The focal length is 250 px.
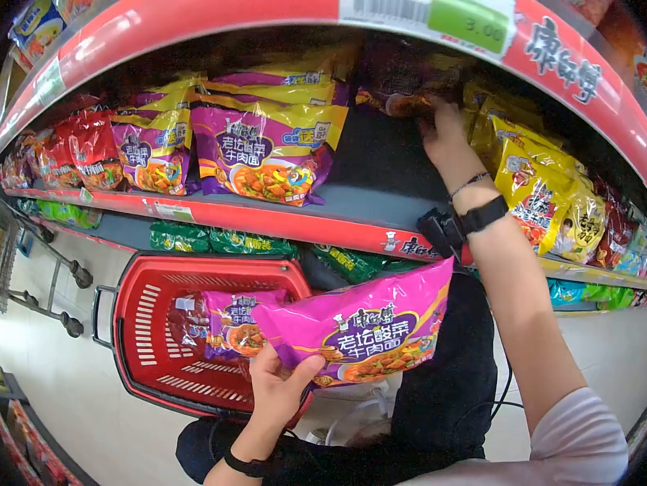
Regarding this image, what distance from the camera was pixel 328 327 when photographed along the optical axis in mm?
205

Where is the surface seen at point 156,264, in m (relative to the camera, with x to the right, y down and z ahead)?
(-0.382, 0.050, 0.474)

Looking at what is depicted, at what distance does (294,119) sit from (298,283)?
288mm

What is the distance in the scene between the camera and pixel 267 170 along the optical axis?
0.283m

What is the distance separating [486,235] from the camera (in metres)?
0.237

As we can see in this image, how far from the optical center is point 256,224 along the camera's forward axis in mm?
350

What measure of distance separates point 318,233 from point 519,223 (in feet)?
0.954

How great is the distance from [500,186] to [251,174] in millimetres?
328

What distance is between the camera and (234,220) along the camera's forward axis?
0.347 metres

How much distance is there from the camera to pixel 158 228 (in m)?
0.512

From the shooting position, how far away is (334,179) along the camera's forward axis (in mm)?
377

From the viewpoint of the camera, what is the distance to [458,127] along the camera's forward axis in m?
0.246

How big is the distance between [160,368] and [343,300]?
0.566m

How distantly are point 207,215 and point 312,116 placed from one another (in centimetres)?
21.8

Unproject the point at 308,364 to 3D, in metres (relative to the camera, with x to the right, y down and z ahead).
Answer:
(-0.014, 0.117, 0.221)

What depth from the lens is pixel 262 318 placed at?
21.2 centimetres

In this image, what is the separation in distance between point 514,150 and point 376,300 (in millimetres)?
265

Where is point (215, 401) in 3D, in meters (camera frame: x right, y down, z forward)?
(-0.213, 0.312, 0.384)
